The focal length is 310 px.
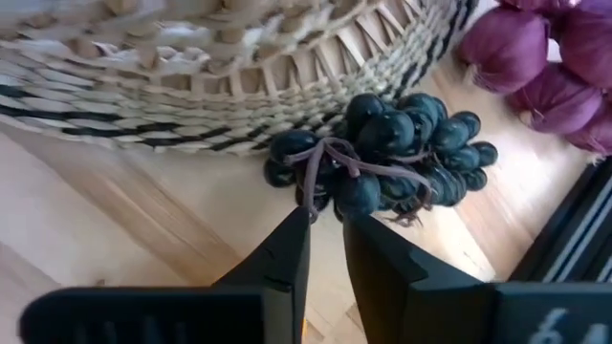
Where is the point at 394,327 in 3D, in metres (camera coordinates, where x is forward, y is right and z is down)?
(0.065, 0.018, 0.032)

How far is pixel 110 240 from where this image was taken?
0.14 metres

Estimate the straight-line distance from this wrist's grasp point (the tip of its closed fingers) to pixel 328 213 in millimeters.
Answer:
68

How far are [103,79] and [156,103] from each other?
0.02m

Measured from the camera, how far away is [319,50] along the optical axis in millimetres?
165

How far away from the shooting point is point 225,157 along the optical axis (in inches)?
5.95

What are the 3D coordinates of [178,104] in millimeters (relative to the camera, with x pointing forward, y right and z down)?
(140, -57, -31)

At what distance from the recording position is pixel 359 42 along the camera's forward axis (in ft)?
0.57

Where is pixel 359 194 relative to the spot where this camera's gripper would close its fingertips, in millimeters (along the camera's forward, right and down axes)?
(8, 9, -11)

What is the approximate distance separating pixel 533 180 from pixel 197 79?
25.2 centimetres

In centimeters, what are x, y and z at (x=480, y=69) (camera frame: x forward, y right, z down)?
(18.4, 10.4, -6.2)

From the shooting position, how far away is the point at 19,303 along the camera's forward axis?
12.4cm

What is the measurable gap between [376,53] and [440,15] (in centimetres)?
5.2

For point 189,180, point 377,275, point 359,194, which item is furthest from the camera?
point 189,180

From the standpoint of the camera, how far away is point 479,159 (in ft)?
0.57

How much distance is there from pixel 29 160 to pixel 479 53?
227 millimetres

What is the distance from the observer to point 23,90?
0.388ft

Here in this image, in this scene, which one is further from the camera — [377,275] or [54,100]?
[54,100]

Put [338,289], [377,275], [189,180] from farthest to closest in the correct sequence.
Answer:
[338,289] > [189,180] > [377,275]

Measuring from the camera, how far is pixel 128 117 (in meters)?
0.13

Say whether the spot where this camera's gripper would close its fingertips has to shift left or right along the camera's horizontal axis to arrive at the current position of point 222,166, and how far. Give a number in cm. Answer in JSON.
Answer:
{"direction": "left", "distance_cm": 5.1}

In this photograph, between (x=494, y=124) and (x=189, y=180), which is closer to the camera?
(x=189, y=180)

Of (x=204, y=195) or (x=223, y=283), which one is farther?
(x=204, y=195)

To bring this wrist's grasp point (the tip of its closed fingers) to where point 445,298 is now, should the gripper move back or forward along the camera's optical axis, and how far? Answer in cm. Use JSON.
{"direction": "back", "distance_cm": 6.3}

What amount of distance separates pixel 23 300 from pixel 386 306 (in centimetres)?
14.4

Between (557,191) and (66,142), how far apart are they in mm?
329

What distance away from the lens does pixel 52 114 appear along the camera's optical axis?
122 mm
